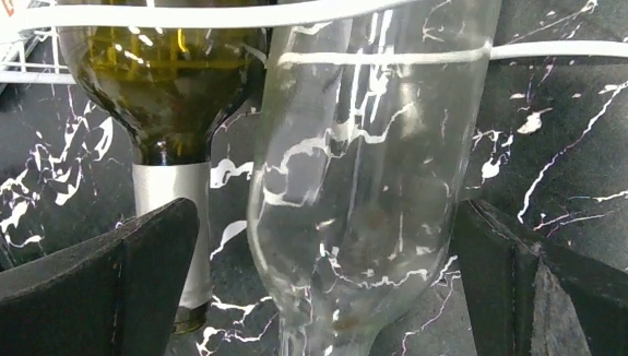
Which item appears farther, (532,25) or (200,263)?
(200,263)

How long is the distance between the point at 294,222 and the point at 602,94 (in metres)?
0.111

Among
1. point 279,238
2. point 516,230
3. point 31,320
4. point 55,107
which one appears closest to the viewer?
point 31,320

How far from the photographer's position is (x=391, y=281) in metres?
0.147

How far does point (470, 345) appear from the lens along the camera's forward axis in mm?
185

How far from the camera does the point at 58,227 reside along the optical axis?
31.8 cm

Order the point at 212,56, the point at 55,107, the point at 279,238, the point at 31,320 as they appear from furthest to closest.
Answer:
the point at 55,107 → the point at 212,56 → the point at 279,238 → the point at 31,320

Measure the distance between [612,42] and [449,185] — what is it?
7.3 cm

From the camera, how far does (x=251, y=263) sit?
23.8 cm

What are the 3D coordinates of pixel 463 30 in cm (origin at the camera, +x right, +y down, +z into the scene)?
(4.3, -4.3, 13.2)

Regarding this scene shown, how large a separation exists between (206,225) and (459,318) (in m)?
0.107

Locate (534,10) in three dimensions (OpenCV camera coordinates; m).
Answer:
(0.077, -0.059, 0.157)

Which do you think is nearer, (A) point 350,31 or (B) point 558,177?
(A) point 350,31

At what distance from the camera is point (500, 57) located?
0.163 meters

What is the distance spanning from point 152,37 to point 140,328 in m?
0.095

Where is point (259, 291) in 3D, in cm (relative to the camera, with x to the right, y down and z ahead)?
(-2.6, 5.5, 23.8)

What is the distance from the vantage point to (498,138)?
0.169 metres

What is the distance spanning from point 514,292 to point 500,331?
0.050 feet

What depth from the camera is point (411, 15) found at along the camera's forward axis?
125mm

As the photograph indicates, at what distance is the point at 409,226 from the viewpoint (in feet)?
0.474

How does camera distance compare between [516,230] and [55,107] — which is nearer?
[516,230]

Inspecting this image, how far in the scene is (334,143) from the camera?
0.449ft
